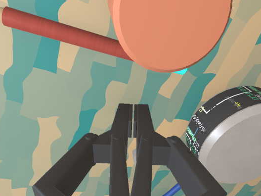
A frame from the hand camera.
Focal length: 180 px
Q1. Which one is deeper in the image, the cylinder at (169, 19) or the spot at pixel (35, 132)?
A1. the spot at pixel (35, 132)

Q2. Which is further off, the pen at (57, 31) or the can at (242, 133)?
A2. the can

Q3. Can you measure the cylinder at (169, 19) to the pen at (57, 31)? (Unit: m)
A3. 0.079 m

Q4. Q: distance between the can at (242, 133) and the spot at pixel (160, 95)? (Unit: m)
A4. 0.064 m

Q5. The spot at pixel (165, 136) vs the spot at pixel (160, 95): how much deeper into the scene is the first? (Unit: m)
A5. 0.023 m

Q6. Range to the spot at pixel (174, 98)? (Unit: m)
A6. 0.148 m

